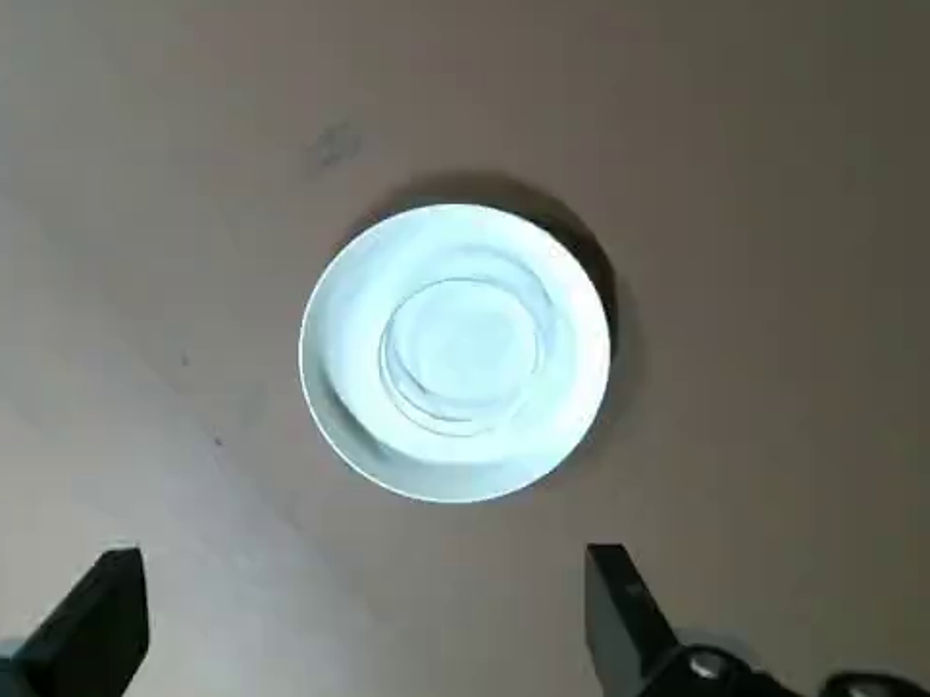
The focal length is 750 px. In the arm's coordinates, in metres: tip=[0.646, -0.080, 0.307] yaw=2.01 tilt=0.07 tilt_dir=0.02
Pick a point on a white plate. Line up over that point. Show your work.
White plate: at (455, 345)
Going straight down, the gripper lands at: (414, 293)
Offset right in the image: about 0.025 m
Offset up in the image: about -0.033 m
Image right, in the arm's axes = (cos(yaw), sin(yaw)) = (cos(2.01), sin(2.01)) = (-0.425, 0.905)
Image up, in the arm's axes = (-sin(yaw), cos(yaw)) = (-0.905, -0.425)
Move = offset right * image right + offset up * image up = 0.025 * (-0.425, 0.905) + (-0.033) * (-0.905, -0.425) = (0.019, 0.037) m
Target = tip + move = (0.646, -0.080) + (0.019, 0.037) = (0.665, -0.043) m
Length of the move = sqrt(0.019^2 + 0.037^2) = 0.042 m
Lined up before moving (within 0.02 m)? 0.042 >= 0.02, so no
